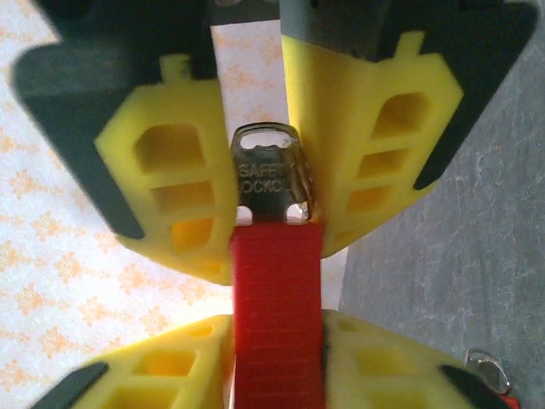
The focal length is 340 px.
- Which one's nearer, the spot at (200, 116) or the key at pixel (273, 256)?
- the spot at (200, 116)
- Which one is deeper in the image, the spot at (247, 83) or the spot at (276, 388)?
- the spot at (247, 83)
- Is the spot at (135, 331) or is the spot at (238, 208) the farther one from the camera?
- the spot at (135, 331)
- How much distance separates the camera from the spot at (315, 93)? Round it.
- 3 in
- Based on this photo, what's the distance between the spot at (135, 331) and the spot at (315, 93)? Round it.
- 27 in
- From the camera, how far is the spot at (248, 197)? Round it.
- 3 in
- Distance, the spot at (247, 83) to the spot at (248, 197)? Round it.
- 25 in
